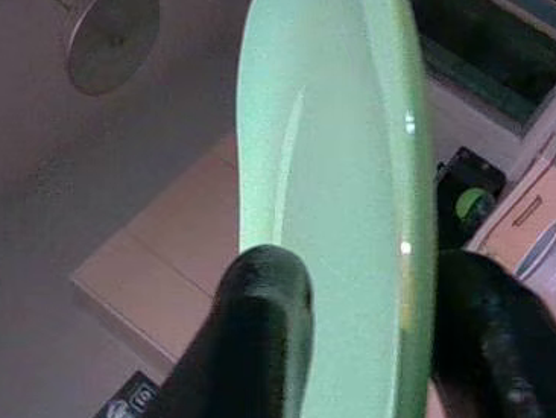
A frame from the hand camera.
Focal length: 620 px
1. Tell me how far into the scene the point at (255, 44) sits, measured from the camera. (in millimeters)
205 millimeters
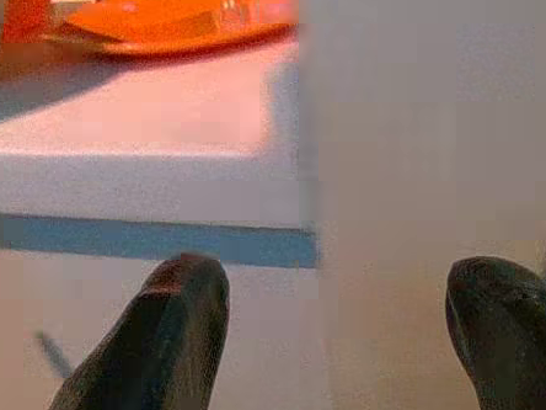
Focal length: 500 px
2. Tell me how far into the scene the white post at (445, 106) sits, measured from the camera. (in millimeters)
134 millimeters
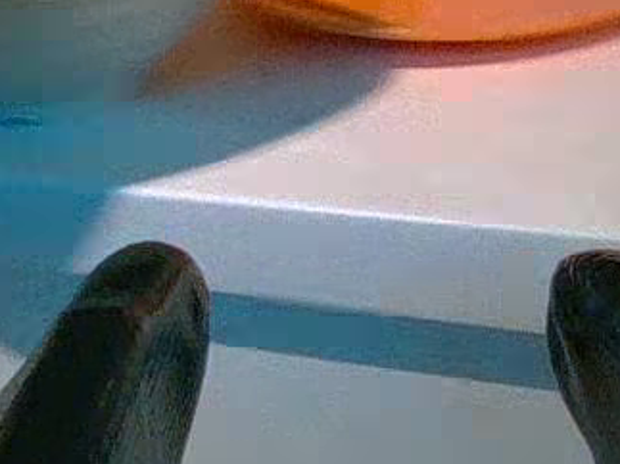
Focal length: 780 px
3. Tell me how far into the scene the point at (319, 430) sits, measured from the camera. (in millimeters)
268 millimeters
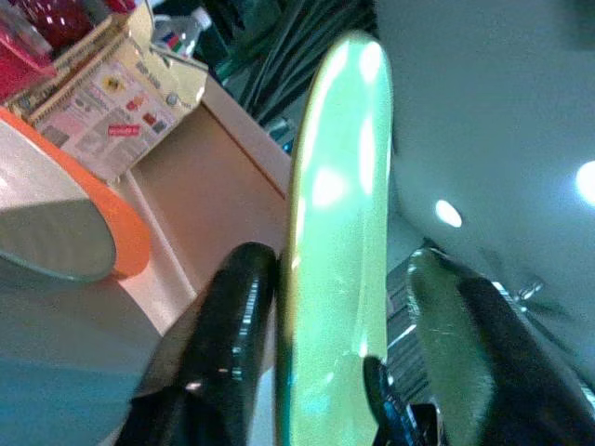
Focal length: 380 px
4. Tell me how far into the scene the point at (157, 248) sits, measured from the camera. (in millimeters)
483 millimeters
